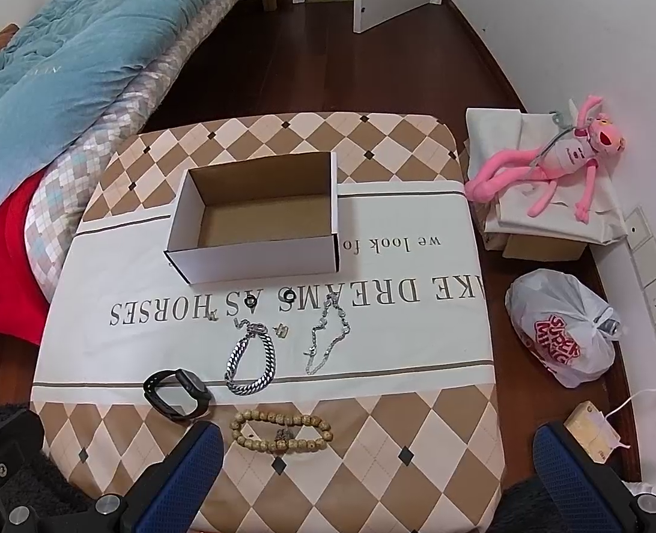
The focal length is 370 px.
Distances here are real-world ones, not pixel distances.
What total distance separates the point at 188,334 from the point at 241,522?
8.20 inches

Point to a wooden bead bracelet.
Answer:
(282, 431)

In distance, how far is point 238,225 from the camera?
46.0 cm

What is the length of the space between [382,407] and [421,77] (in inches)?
58.34

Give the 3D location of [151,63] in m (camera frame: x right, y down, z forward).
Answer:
(-0.447, -0.509, 0.743)

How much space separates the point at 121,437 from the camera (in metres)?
0.335

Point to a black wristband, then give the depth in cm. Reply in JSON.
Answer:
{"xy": [178, 392], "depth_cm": 35.8}

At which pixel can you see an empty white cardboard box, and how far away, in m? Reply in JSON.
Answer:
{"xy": [261, 225], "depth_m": 0.457}

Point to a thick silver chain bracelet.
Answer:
(252, 357)

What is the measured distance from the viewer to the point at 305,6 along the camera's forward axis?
1947 millimetres

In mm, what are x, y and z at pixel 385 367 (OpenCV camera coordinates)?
(57, 101, 358)

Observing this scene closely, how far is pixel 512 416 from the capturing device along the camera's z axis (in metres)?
0.732

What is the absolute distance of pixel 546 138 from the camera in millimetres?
864

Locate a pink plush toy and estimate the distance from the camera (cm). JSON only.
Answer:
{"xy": [556, 157], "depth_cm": 76.8}

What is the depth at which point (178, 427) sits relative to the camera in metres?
0.339

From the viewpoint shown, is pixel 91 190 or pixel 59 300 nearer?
pixel 59 300

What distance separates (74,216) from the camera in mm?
532

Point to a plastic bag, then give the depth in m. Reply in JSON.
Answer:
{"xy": [564, 327], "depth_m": 0.634}

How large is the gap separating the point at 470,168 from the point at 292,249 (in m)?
0.741

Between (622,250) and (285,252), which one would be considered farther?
(622,250)

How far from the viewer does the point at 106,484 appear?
0.307m

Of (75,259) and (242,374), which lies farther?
(75,259)

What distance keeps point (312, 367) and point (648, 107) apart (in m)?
0.867
